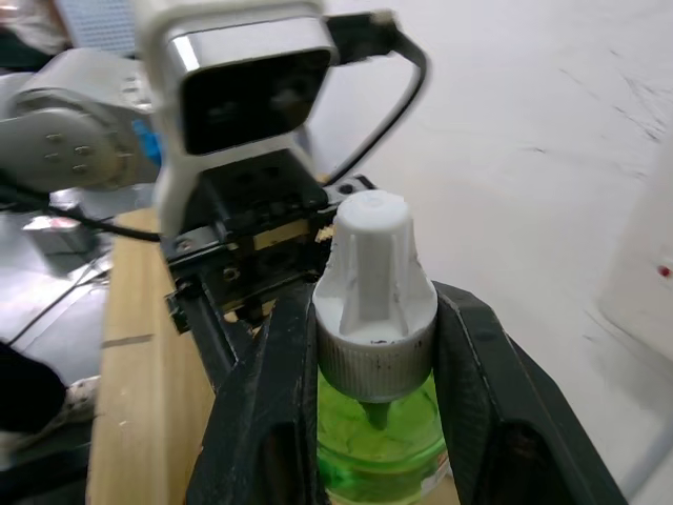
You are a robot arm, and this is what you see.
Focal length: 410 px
Along the camera's viewing axis, the white ribbed cap at [373, 285] is three inches out.
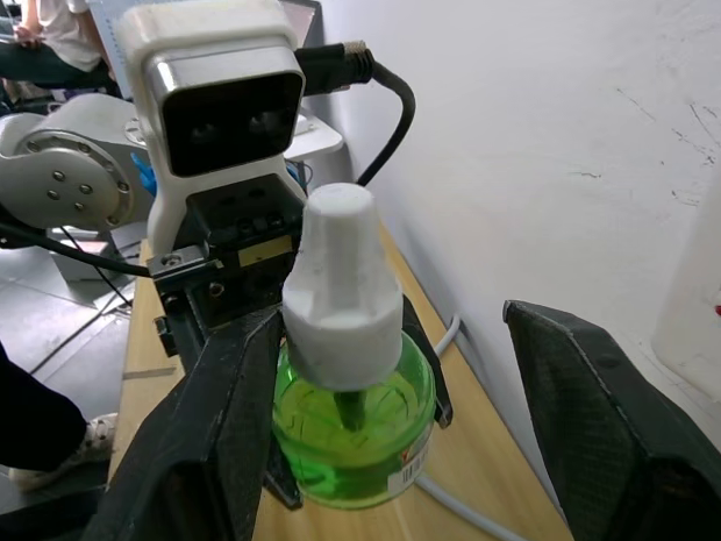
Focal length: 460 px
Along the camera's viewing axis, the spot at [200, 86] is four inches out.
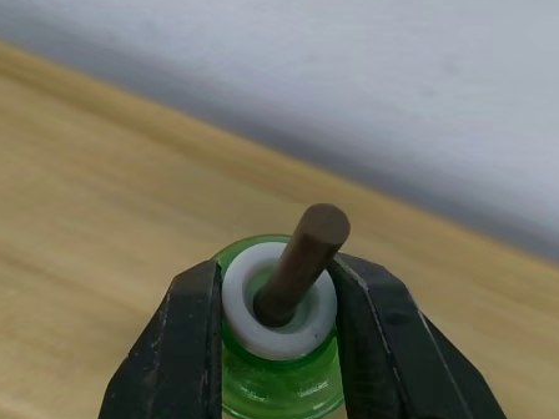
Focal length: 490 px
Along the camera's viewing axis, the green liquid bottle at [283, 392] is four inches out.
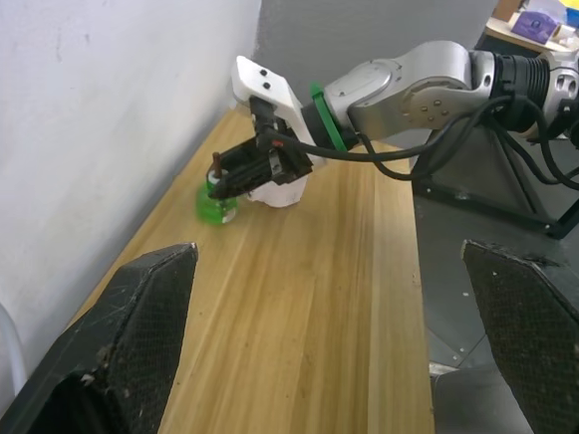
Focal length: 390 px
Along the camera's viewing axis, the spot at [542, 106] is eleven inches out.
